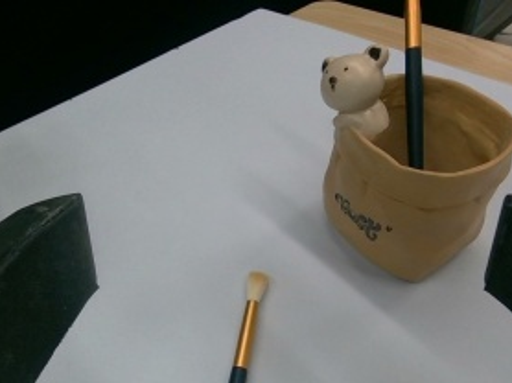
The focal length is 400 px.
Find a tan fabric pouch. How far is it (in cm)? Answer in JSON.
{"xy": [406, 212], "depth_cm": 17.3}
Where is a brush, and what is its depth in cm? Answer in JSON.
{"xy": [256, 278], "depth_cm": 21.5}
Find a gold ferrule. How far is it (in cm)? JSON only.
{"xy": [251, 310], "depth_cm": 20.2}
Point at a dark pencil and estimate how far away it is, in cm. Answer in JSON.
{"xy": [413, 72], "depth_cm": 19.2}
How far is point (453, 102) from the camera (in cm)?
19.3
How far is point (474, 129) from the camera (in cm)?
18.9
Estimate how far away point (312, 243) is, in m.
0.232
